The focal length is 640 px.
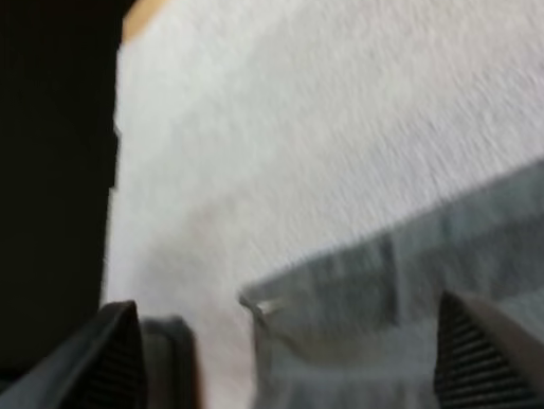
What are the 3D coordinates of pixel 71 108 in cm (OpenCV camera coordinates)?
(-33.2, -15.9, 106.2)

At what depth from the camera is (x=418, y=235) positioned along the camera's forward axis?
1.035ft

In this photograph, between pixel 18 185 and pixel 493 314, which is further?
pixel 18 185

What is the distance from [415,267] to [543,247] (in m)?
0.071

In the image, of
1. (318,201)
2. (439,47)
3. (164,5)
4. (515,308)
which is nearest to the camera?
(515,308)

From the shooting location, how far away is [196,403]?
49.0 cm

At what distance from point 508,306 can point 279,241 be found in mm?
183

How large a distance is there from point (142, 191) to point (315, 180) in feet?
1.034

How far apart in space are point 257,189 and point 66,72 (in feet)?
2.349

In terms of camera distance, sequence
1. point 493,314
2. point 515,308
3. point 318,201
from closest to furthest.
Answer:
point 493,314 < point 515,308 < point 318,201

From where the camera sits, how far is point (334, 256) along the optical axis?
1.217 ft

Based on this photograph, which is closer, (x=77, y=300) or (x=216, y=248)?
(x=216, y=248)

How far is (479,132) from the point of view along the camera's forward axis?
291 mm

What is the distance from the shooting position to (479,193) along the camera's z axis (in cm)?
28.7

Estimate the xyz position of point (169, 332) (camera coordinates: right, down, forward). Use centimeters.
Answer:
(-7.8, 9.8, 49.5)

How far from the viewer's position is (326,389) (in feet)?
1.188

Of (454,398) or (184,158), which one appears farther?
(184,158)

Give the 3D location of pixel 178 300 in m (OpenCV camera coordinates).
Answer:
(-0.080, 0.082, 0.551)

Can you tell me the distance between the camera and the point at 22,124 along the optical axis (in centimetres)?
104.0

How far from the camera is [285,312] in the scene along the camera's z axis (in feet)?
1.337

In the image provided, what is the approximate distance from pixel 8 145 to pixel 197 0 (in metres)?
0.568

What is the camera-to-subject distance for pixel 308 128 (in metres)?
0.412

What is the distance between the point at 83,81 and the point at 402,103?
84.2 centimetres
